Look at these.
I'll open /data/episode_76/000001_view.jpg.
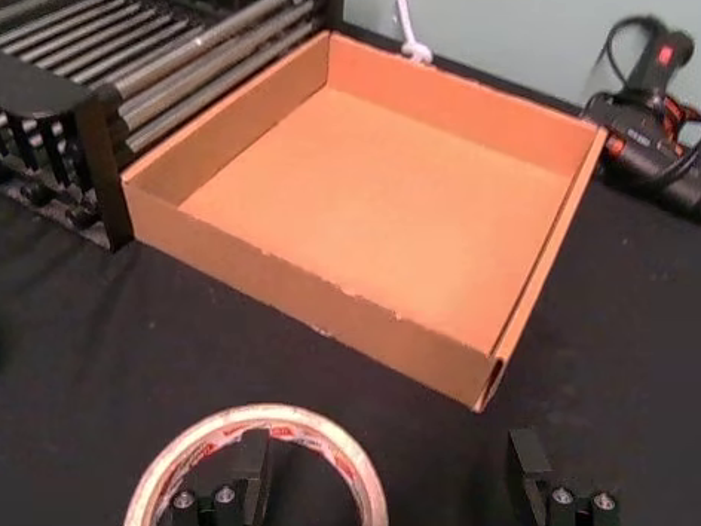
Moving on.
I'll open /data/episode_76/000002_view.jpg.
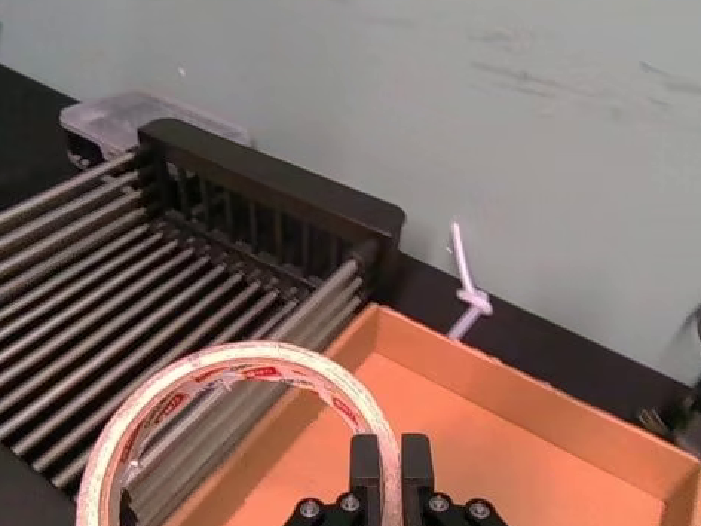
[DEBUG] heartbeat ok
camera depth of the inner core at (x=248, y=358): 19 cm.
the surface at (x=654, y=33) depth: 30 cm.
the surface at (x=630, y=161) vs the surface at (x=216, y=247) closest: The surface at (x=630, y=161).
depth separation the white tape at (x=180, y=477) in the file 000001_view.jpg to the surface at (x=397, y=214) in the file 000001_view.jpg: 11 cm.
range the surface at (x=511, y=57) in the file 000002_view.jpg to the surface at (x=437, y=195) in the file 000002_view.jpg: 12 cm.
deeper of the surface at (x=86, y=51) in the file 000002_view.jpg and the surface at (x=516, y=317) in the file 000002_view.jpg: The surface at (x=86, y=51) in the file 000002_view.jpg.
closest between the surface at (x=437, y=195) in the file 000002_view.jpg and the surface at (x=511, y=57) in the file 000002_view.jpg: The surface at (x=511, y=57) in the file 000002_view.jpg.
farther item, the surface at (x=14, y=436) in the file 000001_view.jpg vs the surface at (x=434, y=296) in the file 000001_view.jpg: The surface at (x=434, y=296) in the file 000001_view.jpg.
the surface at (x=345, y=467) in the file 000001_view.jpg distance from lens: 23 cm.
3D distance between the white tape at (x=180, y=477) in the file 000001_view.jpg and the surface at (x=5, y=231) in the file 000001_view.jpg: 17 cm.
